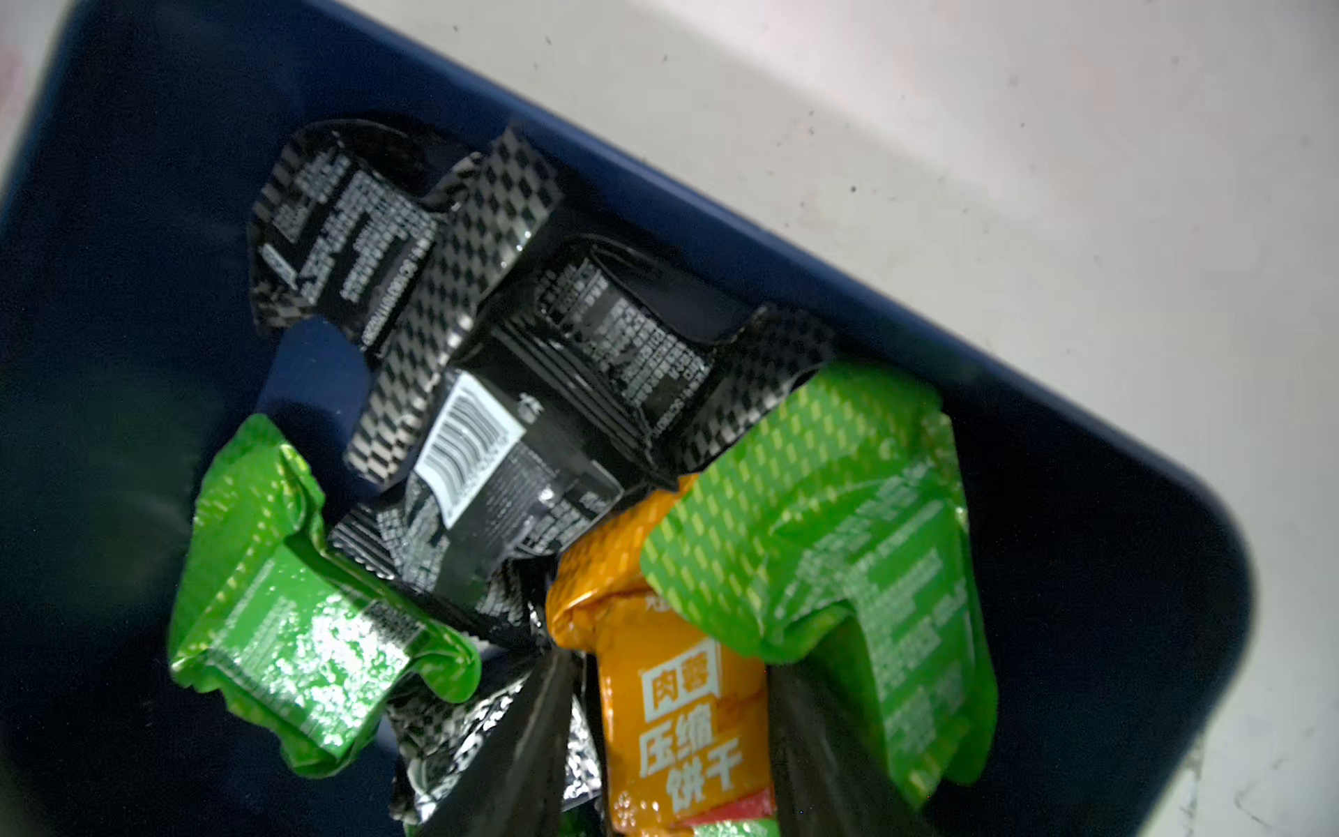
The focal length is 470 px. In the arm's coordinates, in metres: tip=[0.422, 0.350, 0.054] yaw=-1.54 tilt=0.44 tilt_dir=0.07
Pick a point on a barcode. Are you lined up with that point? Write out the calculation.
Barcode: at (476, 431)
Going straight down, the gripper lands at: (665, 678)
Error right in the image ≈ -0.036 m
Error up in the image ≈ 0.047 m
Image right, in the arm's axes = (cos(yaw), sin(yaw)) = (cos(-1.54), sin(-1.54)) = (0.031, -1.000)
Image up, in the arm's axes = (-sin(yaw), cos(yaw)) = (1.000, 0.031)
Move = error right × image right + error up × image up = -0.036 × (0.031, -1.000) + 0.047 × (1.000, 0.031) = (0.046, 0.037) m
Goal = tip + move = (0.422, 0.350) + (0.046, 0.037) = (0.468, 0.387) m
Length of the move = √(0.046² + 0.037²) = 0.059 m
Lined up (within 0.02 m)? 0.059 ≥ 0.02, so no
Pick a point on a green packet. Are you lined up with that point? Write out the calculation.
Green packet: at (290, 632)
Going straight down, the gripper lands at: (665, 678)
Error right in the image ≈ -0.090 m
Error up in the image ≈ 0.001 m
Image right, in the arm's axes = (cos(yaw), sin(yaw)) = (cos(-1.54), sin(-1.54)) = (0.031, -1.000)
Image up, in the arm's axes = (-sin(yaw), cos(yaw)) = (1.000, 0.031)
Move = error right × image right + error up × image up = -0.090 × (0.031, -1.000) + 0.001 × (1.000, 0.031) = (-0.002, 0.090) m
Goal = tip + move = (0.422, 0.350) + (-0.002, 0.090) = (0.420, 0.440) m
Length of the move = √((-0.002)² + 0.090²) = 0.090 m
Lined up (within 0.02 m)? 0.090 ≥ 0.02, so no
